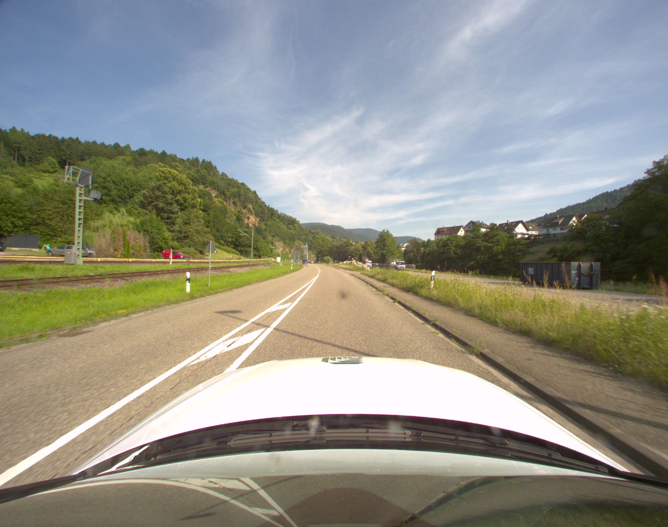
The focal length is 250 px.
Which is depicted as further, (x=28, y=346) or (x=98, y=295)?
(x=98, y=295)

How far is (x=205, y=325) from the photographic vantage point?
6344 mm

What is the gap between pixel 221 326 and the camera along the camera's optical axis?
625 centimetres

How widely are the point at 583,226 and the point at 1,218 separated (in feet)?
377

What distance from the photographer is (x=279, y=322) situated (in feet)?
21.6

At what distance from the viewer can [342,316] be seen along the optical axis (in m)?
7.27

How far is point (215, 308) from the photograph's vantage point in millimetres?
8762

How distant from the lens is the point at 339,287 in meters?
15.6

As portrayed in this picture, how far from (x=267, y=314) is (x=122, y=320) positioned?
12.8 feet

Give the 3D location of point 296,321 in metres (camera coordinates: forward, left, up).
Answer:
(6.75, 1.14, -1.58)

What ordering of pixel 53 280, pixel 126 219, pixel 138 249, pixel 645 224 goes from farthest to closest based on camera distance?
pixel 645 224 > pixel 126 219 > pixel 138 249 > pixel 53 280

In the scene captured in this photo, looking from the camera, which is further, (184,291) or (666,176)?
(666,176)

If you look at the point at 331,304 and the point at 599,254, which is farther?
the point at 599,254

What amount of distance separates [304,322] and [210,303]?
5.17m

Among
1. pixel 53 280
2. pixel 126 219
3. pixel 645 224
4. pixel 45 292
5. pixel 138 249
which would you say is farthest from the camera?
pixel 645 224

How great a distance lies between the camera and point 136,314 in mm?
7620

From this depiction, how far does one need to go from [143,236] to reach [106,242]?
7.58m

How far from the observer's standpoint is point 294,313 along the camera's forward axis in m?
7.78

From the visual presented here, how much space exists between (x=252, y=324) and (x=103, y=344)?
282 centimetres

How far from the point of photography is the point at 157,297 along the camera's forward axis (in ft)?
32.0

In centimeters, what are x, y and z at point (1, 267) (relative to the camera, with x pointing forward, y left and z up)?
(1242, 1678, -29)

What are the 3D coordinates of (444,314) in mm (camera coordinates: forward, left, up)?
(7077, -2989, -1474)

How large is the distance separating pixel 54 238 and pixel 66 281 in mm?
47293
